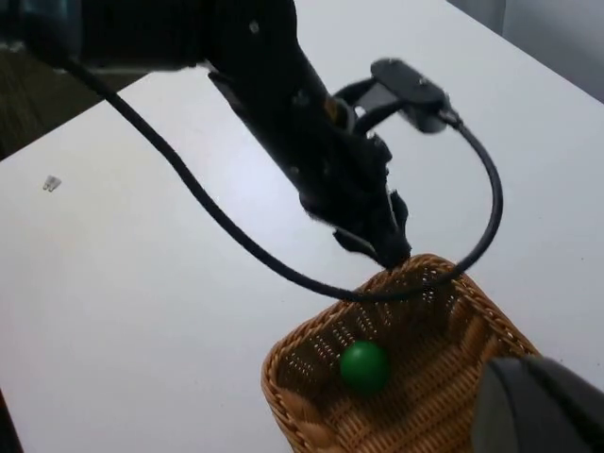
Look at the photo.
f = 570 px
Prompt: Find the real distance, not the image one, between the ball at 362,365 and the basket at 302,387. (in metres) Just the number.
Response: 0.056

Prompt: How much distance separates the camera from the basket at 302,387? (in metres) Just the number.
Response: 0.505

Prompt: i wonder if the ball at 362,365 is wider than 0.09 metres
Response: No

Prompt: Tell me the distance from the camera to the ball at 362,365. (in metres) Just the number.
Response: 0.500

